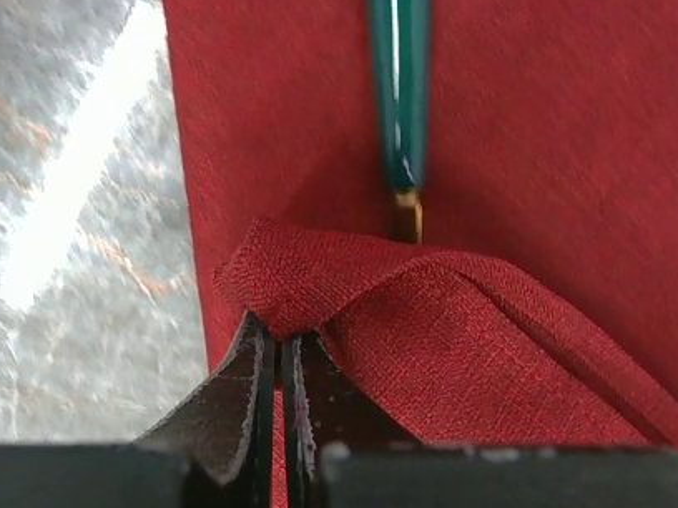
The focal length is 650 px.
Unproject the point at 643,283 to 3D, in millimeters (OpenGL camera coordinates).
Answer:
(83, -8, -185)

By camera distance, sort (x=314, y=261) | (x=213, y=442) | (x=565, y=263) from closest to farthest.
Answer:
(x=213, y=442)
(x=314, y=261)
(x=565, y=263)

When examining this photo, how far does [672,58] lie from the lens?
167 millimetres

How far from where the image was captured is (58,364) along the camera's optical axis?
0.189 meters

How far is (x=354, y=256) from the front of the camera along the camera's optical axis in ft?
0.469

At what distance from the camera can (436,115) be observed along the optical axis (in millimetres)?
168

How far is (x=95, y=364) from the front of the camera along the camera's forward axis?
0.189m

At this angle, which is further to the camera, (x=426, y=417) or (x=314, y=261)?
(x=426, y=417)

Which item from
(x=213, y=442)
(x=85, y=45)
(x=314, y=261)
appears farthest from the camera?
(x=85, y=45)

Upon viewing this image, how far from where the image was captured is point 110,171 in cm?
17.2

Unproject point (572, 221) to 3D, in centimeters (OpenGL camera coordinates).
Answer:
(6.2, 0.9, -17.8)

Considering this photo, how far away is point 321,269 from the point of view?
138 mm

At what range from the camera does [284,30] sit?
0.157 metres

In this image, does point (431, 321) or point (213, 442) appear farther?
point (431, 321)

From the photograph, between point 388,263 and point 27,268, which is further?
point 27,268

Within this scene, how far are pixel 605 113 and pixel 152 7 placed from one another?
119 mm

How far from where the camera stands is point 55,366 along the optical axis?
18.9 cm

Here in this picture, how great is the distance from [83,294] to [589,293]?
14.2 cm

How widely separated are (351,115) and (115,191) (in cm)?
6.7

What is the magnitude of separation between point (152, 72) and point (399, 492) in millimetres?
153

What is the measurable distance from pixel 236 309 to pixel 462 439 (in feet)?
0.225

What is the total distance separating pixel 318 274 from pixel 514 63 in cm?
7.7

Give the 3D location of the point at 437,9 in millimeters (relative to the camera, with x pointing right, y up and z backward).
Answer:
(24, 60, -160)
